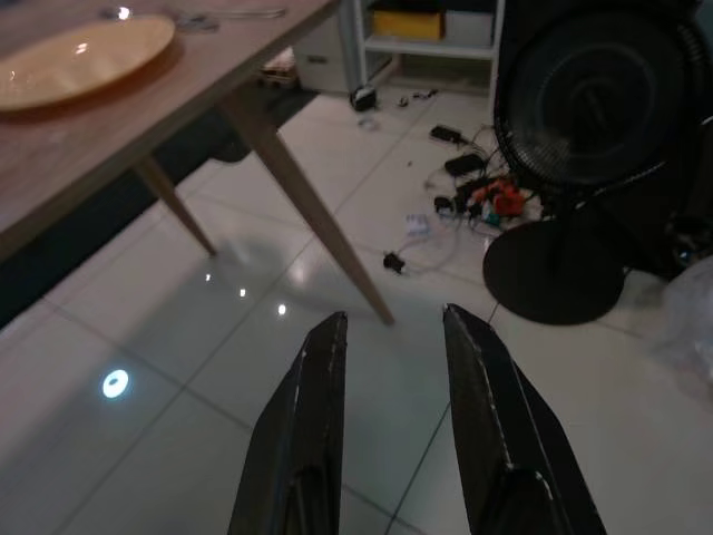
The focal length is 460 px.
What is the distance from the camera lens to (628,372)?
2.895ft

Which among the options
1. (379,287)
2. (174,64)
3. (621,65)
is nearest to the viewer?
(174,64)

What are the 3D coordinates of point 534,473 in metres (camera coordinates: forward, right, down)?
(0.064, 0.025, 0.030)

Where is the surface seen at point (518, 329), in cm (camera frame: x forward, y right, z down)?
(98.4, 34.8, 14.2)

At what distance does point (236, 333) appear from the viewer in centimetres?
111.8

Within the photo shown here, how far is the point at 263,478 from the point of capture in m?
0.066

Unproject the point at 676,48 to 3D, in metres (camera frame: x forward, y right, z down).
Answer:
(0.699, 0.493, -0.334)

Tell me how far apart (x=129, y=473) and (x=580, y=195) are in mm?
1048

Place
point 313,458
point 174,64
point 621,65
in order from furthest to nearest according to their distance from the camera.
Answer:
point 621,65 → point 174,64 → point 313,458

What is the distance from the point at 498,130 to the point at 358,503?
0.721 meters

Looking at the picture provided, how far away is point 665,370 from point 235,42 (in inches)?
36.98

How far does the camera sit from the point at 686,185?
1.018 metres

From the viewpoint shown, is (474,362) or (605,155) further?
(605,155)

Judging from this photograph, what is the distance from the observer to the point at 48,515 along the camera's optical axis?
2.975 ft

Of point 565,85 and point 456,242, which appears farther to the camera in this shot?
point 456,242

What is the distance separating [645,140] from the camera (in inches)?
29.52

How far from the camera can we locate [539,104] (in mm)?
778

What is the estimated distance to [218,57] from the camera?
484mm

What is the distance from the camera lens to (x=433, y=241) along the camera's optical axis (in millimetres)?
1199

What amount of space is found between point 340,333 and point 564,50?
81.3 centimetres

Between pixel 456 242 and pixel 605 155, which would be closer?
pixel 605 155

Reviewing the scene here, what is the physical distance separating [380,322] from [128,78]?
73.3cm

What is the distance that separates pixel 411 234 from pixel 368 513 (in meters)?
0.690
